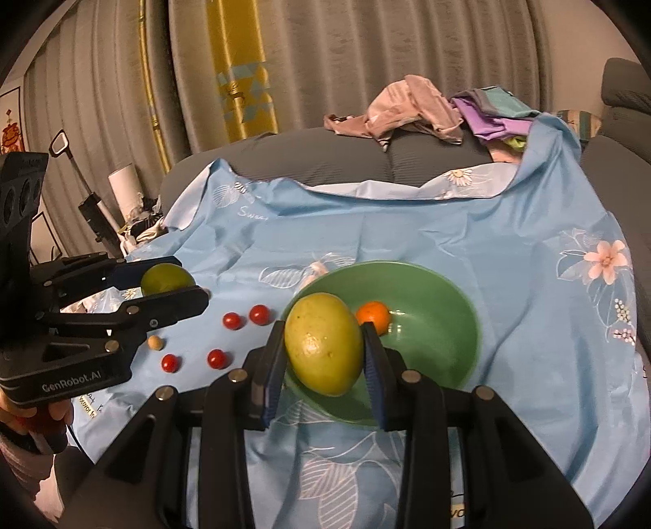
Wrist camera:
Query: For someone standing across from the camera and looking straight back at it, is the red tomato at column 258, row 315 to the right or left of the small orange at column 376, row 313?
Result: right
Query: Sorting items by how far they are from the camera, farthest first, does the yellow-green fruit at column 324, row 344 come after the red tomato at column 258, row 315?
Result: yes
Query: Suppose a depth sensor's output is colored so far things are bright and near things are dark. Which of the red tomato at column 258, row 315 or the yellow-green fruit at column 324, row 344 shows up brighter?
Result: the red tomato
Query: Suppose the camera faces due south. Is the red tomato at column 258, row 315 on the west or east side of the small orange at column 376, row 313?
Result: east
